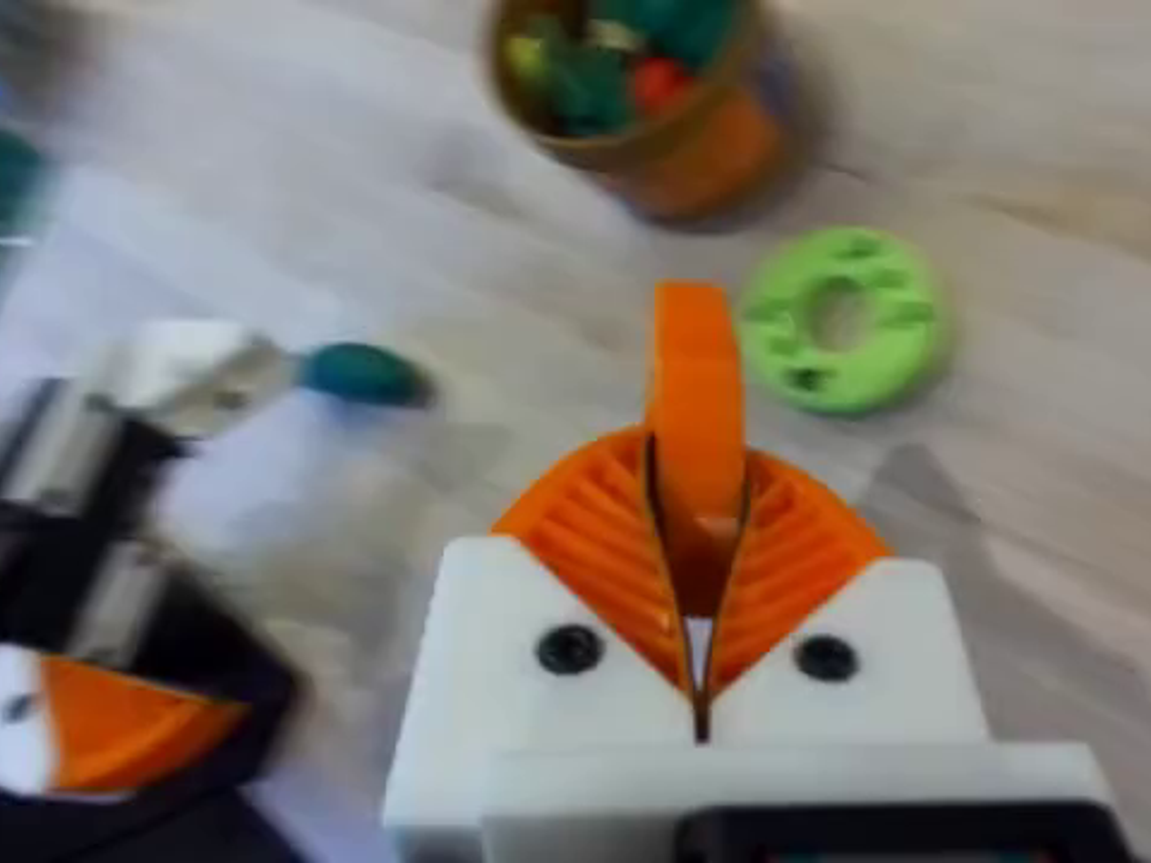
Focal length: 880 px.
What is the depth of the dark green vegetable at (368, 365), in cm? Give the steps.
Physical size ≈ 3.5 cm
Opposite edges: (363, 404), (372, 345)
Size in the image = √((372 - 363)² + (404 - 345)²) = 60 px
Distance from the camera = focal length × physical size / size in the image = 880 × 3.5 / 60 = 51.3 cm
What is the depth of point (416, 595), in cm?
47.7
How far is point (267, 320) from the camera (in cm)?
57.6
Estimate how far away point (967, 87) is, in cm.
44.9
